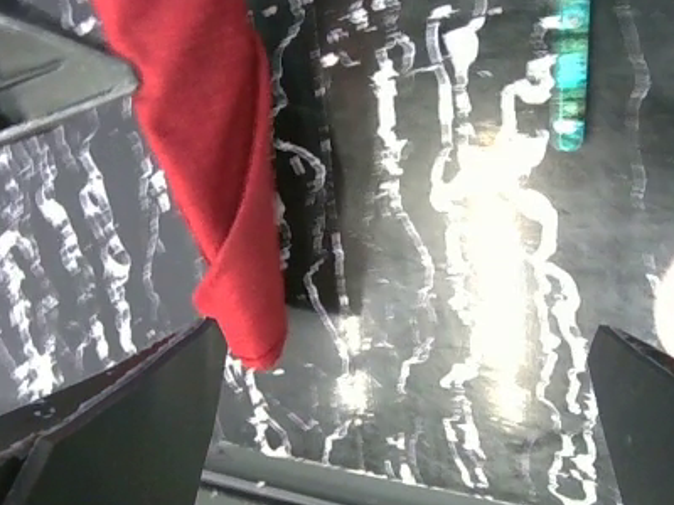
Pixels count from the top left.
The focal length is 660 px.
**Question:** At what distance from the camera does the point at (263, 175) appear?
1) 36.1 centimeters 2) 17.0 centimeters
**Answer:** 1) 36.1 centimeters

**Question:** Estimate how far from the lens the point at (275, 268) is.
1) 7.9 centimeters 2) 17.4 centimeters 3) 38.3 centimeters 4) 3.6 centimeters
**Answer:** 3) 38.3 centimeters

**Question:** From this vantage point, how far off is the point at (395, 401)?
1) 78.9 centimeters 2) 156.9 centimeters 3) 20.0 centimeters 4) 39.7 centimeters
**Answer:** 4) 39.7 centimeters

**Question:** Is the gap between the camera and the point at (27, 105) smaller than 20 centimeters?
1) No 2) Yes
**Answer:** 1) No

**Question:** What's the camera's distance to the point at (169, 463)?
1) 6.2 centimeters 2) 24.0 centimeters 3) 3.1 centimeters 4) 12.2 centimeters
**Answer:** 4) 12.2 centimeters

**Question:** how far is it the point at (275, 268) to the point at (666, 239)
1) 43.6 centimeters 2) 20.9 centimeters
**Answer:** 2) 20.9 centimeters

